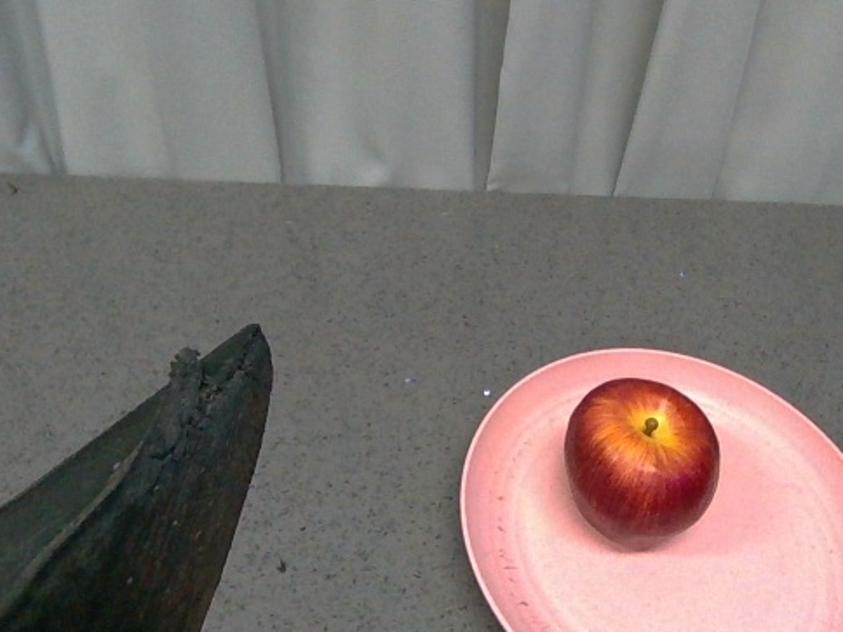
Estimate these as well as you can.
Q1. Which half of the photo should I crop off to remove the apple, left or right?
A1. right

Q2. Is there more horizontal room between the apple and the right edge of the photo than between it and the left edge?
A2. no

